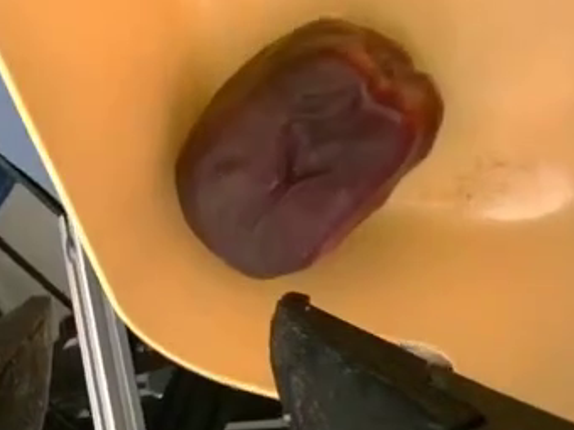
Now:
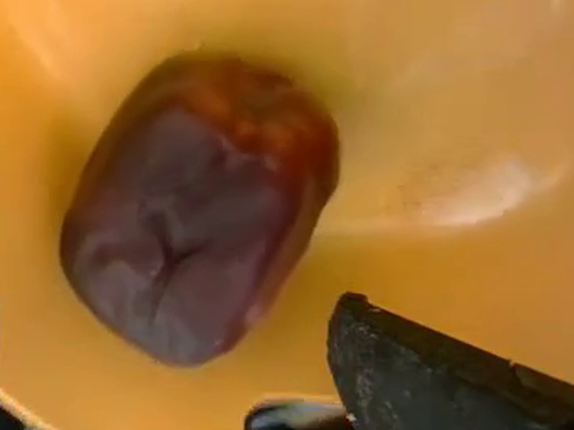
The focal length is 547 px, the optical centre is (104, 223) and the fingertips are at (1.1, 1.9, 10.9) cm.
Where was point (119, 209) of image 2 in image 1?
[256, 129]
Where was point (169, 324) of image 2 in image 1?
[265, 235]
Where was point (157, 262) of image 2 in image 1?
[276, 179]
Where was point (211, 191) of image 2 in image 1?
[343, 128]
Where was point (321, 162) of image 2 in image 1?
[431, 128]
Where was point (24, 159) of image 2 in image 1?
[161, 77]
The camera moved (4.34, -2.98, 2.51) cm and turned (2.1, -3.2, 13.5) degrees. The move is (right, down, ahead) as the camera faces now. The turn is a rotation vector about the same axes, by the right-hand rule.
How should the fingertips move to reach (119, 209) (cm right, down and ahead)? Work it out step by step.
Match in image 1: (256, 129)
Lens distortion: small
With the camera's turn undone = (256, 129) rotated by (-2.1, 3.2, -13.5) degrees = (264, 111)
Disparity in x = 264 − 119 = 145 px
Pixels from centre = 264 − 104 = 160 px
Depth = (focal length × move right − pixels from centre × move ahead) ÷ disparity = (547 × 4.34 − 160 × 2.51) ÷ 145 = (2373.98 − 401.6) ÷ 145 = 1972.38 ÷ 145 = 13.6 cm
Right of the camera = (x − centre x) × depth ÷ focal length = (119 − 104) × 13.6 ÷ 547 = 0.4 cm
Down from the camera = (y − centre y) × depth ÷ focal length = (209 − 223) × 13.6 ÷ 547 = -0.3 cm
Offset = (right, down, depth) − fingertips = (0.4, -0.3, 13.6) − (1.1, 1.9, 10.9) = (-0.7, -2.2, 2.7) cm
Between the fingers? no
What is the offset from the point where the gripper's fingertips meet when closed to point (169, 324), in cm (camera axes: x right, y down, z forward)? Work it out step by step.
Match in image 1: (265, 235)
Lens distortion: small
With the camera's turn undone = (265, 235) rotated by (-2.1, 3.2, -13.5) degrees = (299, 213)
Disparity in x = 299 − 169 = 130 px
Pixels from centre = 299 − 104 = 195 px
Depth = (focal length × move right − pixels from centre × move ahead) ÷ disparity = (547 × 4.34 − 195 × 2.51) ÷ 130 = (2373.98 − 489.45) ÷ 130 = 1884.53 ÷ 130 = 14.5 cm
Right of the camera = (x − centre x) × depth ÷ focal length = (169 − 104) × 14.5 ÷ 547 = 1.7 cm
Down from the camera = (y − centre y) × depth ÷ focal length = (324 − 223) × 14.5 ÷ 547 = 2.7 cm
Offset = (right, down, depth) − fingertips = (1.7, 2.7, 14.5) − (1.1, 1.9, 10.9) = (0.6, 0.8, 3.6) cm
Between the fingers? no
